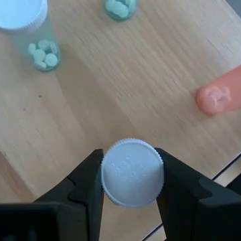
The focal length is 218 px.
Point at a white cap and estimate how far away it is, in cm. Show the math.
Position in the image: (132, 172)
Edge pixels: (132, 139), (132, 207)
Span in the image = 207 - 139 = 68 px
Real span ≈ 2.7 cm
Distance = focal length × real span / span in the image = 218 × 2.7 / 68 = 8.7 cm
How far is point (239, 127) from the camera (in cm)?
15.5
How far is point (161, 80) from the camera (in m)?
0.156
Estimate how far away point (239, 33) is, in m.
0.161
